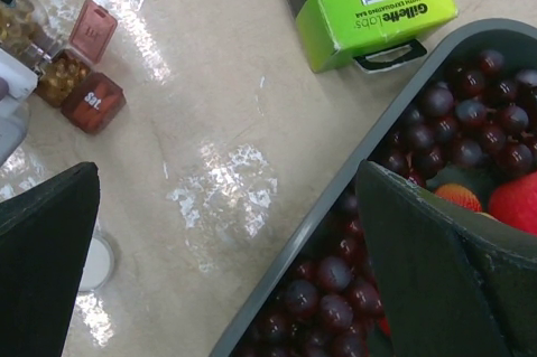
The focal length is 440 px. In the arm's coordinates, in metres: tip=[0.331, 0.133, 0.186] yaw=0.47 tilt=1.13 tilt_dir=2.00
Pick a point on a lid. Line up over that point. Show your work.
Lid: at (93, 30)
Spot straight below the gripper: (204, 202)
Offset right in the picture ≈ -0.080 m
Offset up in the picture ≈ 0.112 m
Picture right, in the arm's axes = (cos(yaw), sin(yaw)) = (cos(0.47), sin(0.47)) = (0.892, 0.453)
Picture up, in the arm's axes = (-sin(yaw), cos(yaw)) = (-0.453, 0.892)
Move = offset right × picture right + offset up × picture up = -0.080 × (0.892, 0.453) + 0.112 × (-0.453, 0.892) = (-0.122, 0.064) m
New position = tip + move = (0.331, 0.133) + (-0.122, 0.064) = (0.209, 0.197) m
Length of the move = √((-0.122)² + 0.064²) = 0.138 m
Already lined up (within 0.02 m)? 0.138 ≥ 0.02, so no
